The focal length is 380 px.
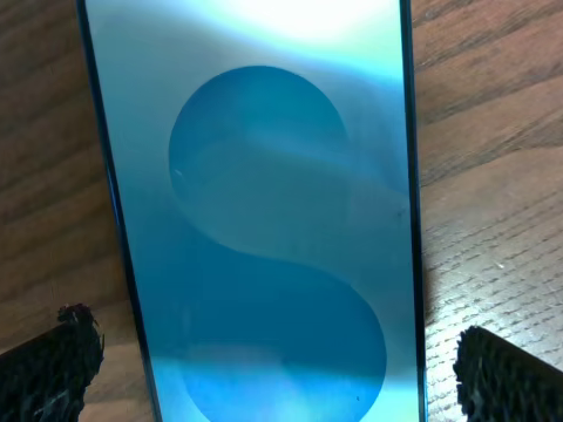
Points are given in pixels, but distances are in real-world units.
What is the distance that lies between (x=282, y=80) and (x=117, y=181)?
47 mm

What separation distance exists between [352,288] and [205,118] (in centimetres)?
5.6

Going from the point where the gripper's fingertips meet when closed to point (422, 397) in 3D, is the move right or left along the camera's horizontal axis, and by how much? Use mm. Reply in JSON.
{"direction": "right", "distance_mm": 42}

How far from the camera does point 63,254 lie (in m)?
0.106

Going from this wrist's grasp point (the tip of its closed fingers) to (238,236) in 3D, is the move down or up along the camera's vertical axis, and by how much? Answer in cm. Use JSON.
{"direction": "up", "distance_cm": 2.8}

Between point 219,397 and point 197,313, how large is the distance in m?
0.025

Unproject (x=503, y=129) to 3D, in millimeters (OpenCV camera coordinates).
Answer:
(59, -22, 101)

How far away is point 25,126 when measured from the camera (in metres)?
0.100

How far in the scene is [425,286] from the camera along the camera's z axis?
4.24 inches

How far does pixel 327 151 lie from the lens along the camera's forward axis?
0.093 metres

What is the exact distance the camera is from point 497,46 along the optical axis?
97 mm

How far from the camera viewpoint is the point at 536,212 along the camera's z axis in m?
0.104

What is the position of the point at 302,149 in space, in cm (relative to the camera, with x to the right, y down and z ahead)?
(0.5, -1.5, 9.3)

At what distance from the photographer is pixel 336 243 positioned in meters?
0.097

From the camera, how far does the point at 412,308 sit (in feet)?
0.337

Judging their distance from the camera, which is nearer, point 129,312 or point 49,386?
point 49,386

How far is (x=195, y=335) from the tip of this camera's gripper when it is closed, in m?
0.021

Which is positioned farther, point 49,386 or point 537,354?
point 537,354

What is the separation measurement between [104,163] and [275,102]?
0.049 m

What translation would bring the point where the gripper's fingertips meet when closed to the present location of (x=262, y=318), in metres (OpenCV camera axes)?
(-0.003, -0.006, 0.004)

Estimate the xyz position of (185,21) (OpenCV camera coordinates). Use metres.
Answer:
(-0.022, -0.044, 0.088)

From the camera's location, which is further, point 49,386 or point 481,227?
point 481,227

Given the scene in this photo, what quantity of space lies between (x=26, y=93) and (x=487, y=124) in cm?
12.2

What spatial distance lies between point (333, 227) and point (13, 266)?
0.091 metres

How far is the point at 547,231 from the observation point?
10.5 cm
